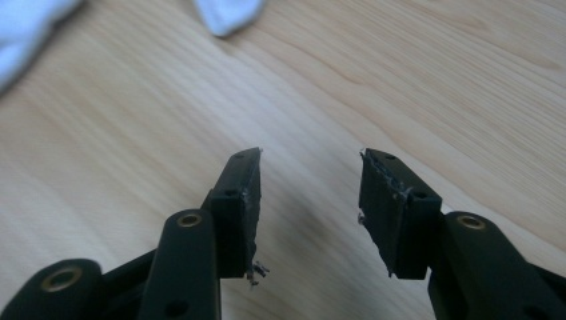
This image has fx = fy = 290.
pixel (x=409, y=26) z distance from camera: 18.2 centimetres
pixel (x=354, y=87) z distance from camera: 16.0 centimetres
pixel (x=489, y=132) z distance from camera: 15.6 centimetres
pixel (x=48, y=154) z distance from camera: 13.2 centimetres
pixel (x=342, y=200) z distance from camera: 13.5 centimetres
